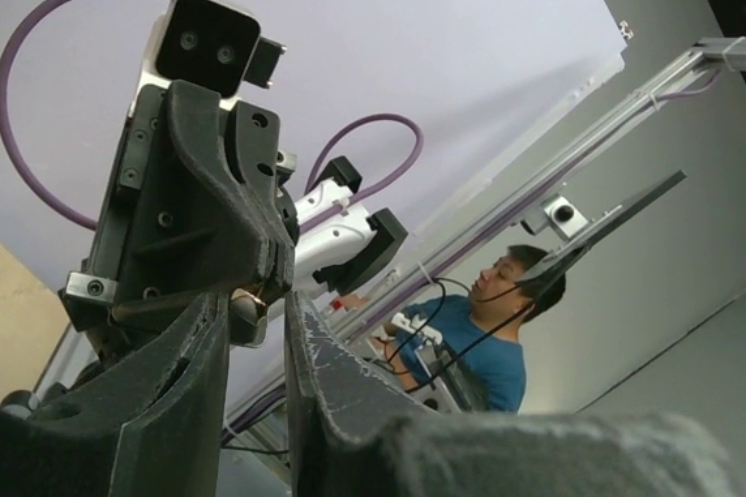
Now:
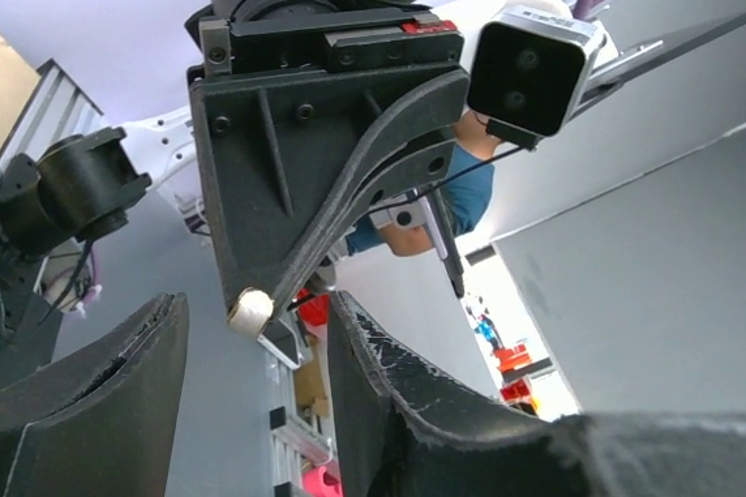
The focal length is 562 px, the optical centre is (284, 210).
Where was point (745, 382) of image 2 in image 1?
out of view
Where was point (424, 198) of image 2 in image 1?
[439, 380]
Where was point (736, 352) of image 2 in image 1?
out of view
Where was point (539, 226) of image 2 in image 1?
[595, 403]
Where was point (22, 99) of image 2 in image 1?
[58, 334]
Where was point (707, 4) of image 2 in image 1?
[684, 164]
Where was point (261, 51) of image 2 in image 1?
moved
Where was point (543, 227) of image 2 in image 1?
[599, 404]
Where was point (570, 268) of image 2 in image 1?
hidden
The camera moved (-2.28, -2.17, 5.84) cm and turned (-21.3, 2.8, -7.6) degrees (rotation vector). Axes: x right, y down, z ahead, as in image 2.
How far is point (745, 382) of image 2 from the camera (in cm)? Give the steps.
In image 1: out of view, so can't triangulate
Depth ≈ 224.6 cm
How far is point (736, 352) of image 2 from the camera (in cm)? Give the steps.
In image 1: out of view, so can't triangulate
Depth ≈ 232.8 cm
